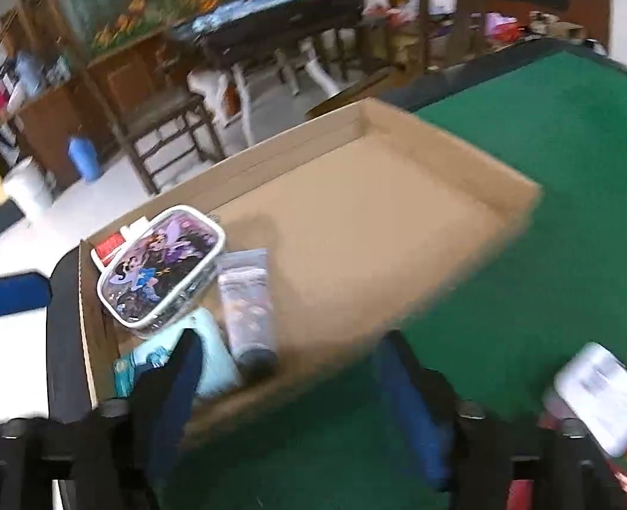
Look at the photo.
* **camera depth of the teal packet at (214,358):** 0.187 meters
* **the spot at (65,394) camera range:** 0.206 meters
* **range delta the cardboard box at (415,199) minus the spot at (566,274):** 0.077 meters
* **real distance the teal packet at (214,358) to the cardboard box at (415,199):** 0.190 meters
* **direct distance the spot at (203,290)–the spot at (127,331):** 0.063 meters
* **distance from the spot at (566,274) to the spot at (25,88):** 2.921 meters
* **closest between the spot at (127,331) and the spot at (25,88):** The spot at (127,331)
